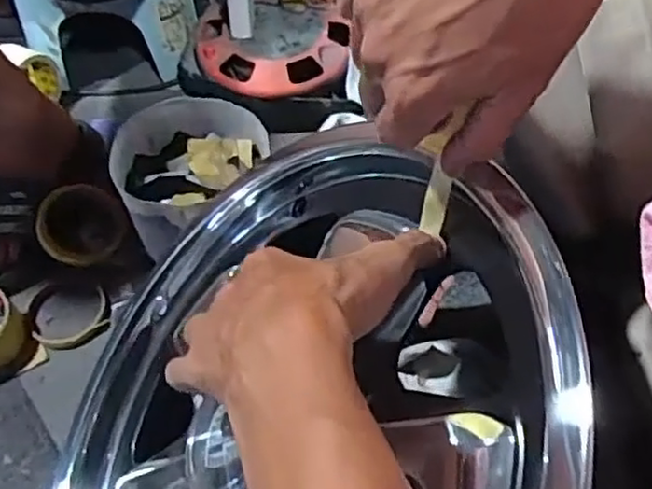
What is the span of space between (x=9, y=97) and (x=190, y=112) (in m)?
0.201

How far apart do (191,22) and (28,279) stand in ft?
1.276

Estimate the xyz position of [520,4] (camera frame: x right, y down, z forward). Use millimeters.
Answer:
(70, -87, 243)

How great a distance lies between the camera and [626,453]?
0.350 meters

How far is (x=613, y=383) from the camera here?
363 millimetres

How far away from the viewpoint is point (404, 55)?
0.270m

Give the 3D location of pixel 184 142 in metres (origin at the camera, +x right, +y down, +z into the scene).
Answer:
(-0.155, -0.112, 0.733)

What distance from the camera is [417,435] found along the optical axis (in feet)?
1.043

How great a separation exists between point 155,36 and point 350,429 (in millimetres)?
767

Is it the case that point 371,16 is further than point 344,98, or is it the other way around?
point 344,98

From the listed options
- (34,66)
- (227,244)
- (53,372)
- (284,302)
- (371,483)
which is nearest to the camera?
(371,483)

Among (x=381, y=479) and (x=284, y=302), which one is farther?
(x=284, y=302)

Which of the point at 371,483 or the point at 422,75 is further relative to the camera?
the point at 422,75

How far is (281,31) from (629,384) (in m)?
0.628

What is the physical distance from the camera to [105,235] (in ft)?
2.523

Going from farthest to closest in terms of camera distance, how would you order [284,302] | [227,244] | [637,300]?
[227,244] > [637,300] > [284,302]

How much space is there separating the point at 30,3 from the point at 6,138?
20.4cm

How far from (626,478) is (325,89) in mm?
583

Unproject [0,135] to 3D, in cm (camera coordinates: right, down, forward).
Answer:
(-35.3, -11.8, 72.1)

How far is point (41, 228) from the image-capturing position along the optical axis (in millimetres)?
735

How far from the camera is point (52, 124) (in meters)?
0.775

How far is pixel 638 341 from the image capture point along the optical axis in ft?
1.109

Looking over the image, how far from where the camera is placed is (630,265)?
1.187 feet
